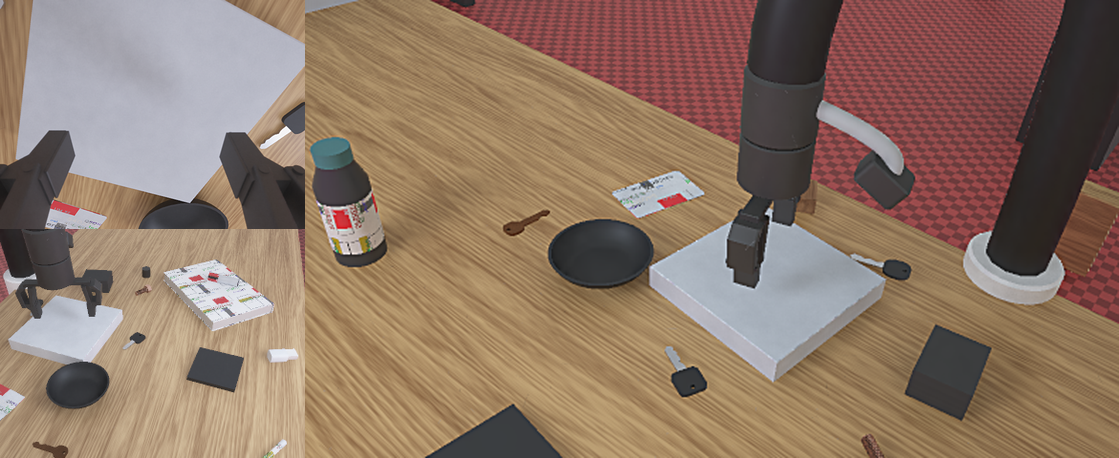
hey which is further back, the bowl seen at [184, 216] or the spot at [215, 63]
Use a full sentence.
Of the bowl seen at [184, 216] and the spot at [215, 63], the one sitting further away is the bowl seen at [184, 216].
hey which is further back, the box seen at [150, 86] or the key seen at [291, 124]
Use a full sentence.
Of the box seen at [150, 86] and the key seen at [291, 124], the one sitting further away is the key.
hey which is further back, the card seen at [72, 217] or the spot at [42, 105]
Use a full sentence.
Of the card seen at [72, 217] and the spot at [42, 105], the one sitting further away is the card seen at [72, 217].
